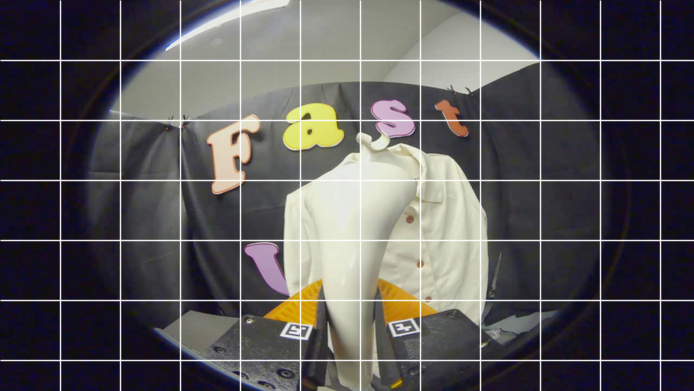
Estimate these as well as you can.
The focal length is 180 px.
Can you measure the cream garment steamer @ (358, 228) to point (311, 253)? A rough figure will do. 186 millimetres.
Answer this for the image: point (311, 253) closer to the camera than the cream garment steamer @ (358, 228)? Nope.
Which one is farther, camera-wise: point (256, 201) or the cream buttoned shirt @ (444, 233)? Point (256, 201).
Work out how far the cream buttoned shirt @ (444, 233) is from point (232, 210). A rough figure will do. 646 millimetres.
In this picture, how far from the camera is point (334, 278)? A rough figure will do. 105 millimetres.
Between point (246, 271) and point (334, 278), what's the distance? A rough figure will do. 635 millimetres.
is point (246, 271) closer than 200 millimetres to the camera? Nope.
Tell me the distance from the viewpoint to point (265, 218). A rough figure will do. 564 millimetres.
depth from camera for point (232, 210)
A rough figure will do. 536 millimetres.
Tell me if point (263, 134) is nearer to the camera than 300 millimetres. Nope.
